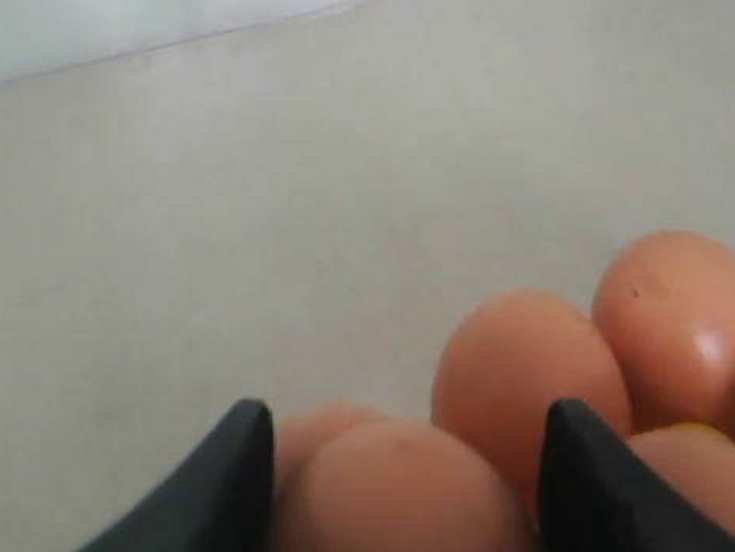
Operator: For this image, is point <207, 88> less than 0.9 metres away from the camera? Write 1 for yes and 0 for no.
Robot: 1
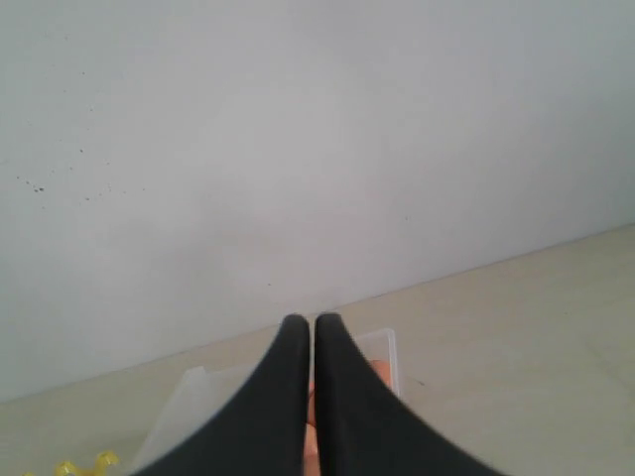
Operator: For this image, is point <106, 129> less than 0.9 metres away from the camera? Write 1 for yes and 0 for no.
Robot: 1
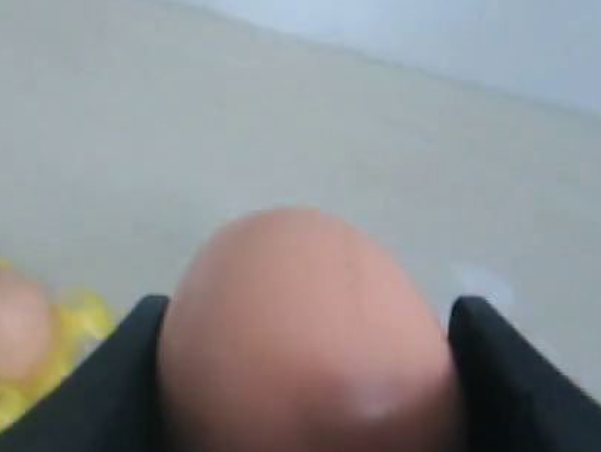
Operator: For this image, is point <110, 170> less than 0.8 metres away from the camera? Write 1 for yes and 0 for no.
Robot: 1
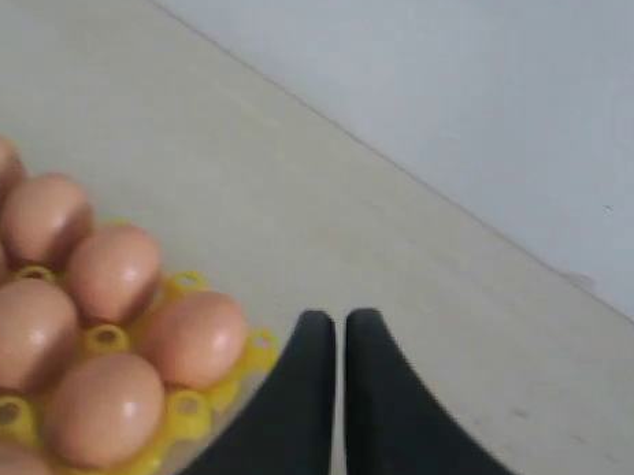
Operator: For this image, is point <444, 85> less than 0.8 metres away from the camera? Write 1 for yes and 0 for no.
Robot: 1
